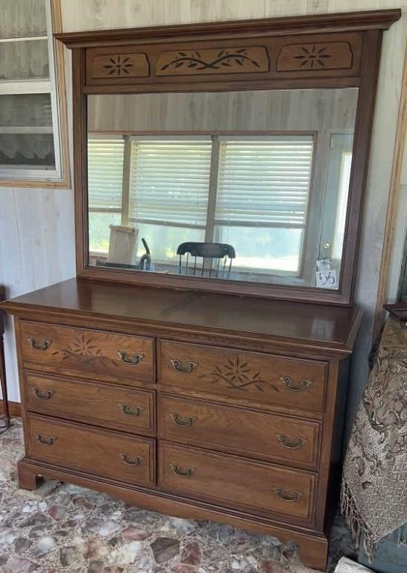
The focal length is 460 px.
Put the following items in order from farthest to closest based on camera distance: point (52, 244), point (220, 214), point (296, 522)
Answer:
point (52, 244)
point (220, 214)
point (296, 522)

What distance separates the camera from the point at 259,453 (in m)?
1.62

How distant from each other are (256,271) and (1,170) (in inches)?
55.6

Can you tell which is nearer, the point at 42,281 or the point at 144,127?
the point at 144,127

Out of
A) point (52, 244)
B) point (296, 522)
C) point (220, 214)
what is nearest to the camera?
point (296, 522)

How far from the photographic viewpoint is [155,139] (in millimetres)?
1982

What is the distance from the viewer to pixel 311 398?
1.51 meters

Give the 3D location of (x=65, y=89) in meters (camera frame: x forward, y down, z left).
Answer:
(2.11, -0.90, 0.63)

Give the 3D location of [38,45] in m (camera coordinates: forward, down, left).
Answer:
(2.11, -1.10, 0.75)

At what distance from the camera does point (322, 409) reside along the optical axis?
1.51m

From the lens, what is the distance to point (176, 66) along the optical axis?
6.19 feet

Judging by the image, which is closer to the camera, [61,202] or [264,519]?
[264,519]

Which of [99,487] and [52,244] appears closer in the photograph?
[99,487]

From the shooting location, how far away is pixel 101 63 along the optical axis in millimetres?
1990

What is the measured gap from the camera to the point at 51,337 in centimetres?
179

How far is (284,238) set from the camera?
187 centimetres

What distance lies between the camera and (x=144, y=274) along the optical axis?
81.4 inches

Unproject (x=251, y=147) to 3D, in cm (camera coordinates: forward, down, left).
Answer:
(185, -56, -19)

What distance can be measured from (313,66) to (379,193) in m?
0.54

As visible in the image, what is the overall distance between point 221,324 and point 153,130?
0.94 meters

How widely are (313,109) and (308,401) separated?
108 cm

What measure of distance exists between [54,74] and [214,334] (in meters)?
1.46

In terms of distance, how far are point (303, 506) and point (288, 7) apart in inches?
71.8
